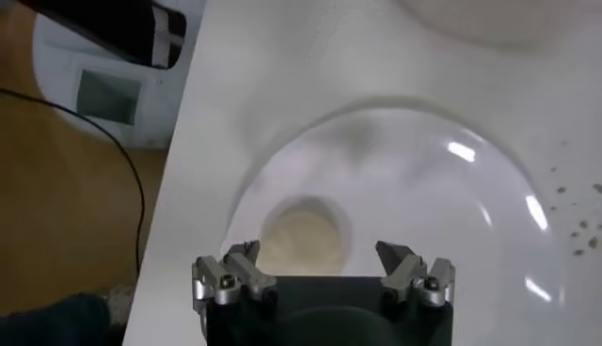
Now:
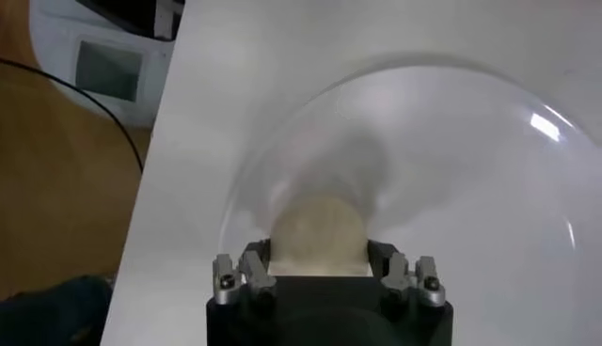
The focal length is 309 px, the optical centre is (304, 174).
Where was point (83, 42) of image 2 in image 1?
[84, 71]
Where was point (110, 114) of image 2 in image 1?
[111, 137]
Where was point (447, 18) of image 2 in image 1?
[406, 65]
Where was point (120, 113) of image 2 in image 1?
[121, 136]
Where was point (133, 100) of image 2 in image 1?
[130, 123]
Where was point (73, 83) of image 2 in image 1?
[74, 109]
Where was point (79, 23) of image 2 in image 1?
[81, 53]
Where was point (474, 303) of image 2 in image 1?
hidden
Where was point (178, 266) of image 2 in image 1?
[190, 275]
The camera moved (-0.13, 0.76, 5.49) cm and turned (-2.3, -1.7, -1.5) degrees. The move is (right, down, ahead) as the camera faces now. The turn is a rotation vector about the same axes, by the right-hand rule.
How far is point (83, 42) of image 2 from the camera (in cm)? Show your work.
Match in image 1: (84, 71)
Lens distortion: small
With the camera's turn undone = (84, 71) rotated by (2.3, 1.7, 1.5) degrees = (97, 54)
Disparity in x = 97 - 83 = 14 px
Pixels from centre = 97 - 304 = -207 px
Depth = (focal length * move right - pixels from centre * move ahead) / disparity = (309 * (-0.13) - (-207) * 5.49) / 14 = (-40.17 - (-1136.43)) / 14 = 1096.26 / 14 = 78.3 cm
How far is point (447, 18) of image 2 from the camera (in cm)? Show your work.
Match in image 1: (406, 65)
Lens distortion: small
With the camera's turn undone = (406, 65) rotated by (2.3, 1.7, 1.5) degrees = (421, 53)
Disparity in y = 53 - 18 = 35 px
Pixels from centre = 53 - 174 = -121 px
Depth = (focal length * move down - pixels from centre * move ahead) / disparity = (309 * 0.76 - (-121) * 5.49) / 35 = (234.84 - (-664.29)) / 35 = 899.13 / 35 = 25.7 cm
